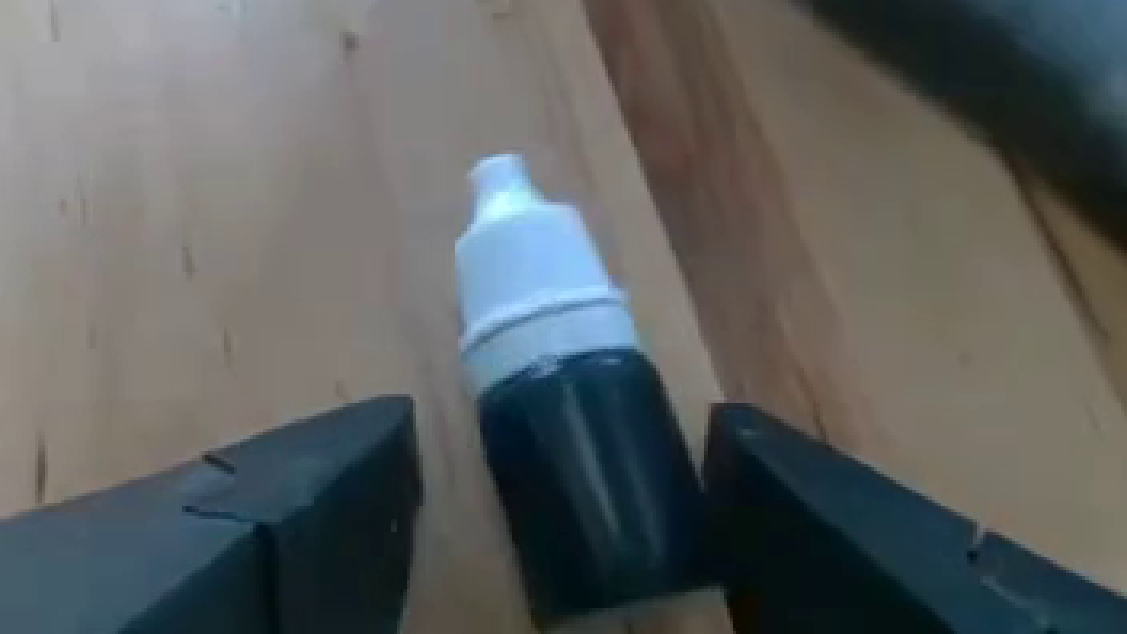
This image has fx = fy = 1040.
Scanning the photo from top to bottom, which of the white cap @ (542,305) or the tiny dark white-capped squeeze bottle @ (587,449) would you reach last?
The tiny dark white-capped squeeze bottle
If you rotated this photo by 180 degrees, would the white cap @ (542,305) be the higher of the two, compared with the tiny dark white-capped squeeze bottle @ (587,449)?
No
